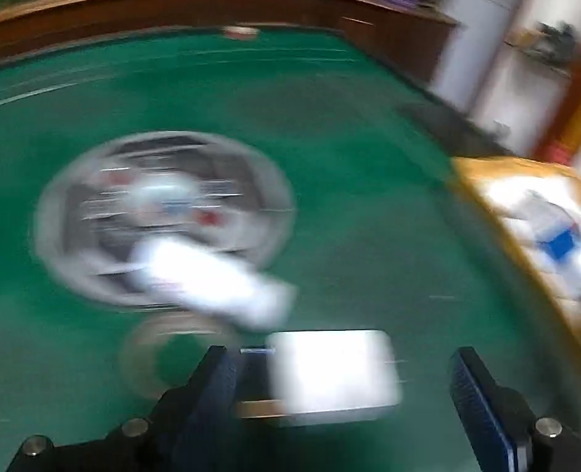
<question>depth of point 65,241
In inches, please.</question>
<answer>8.7 inches</answer>
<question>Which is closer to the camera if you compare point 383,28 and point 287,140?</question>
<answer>point 287,140</answer>
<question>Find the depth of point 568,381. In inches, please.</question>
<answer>8.0 inches</answer>
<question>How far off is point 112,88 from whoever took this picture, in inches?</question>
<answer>14.6 inches</answer>
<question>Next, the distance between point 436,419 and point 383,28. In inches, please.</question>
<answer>54.5 inches</answer>
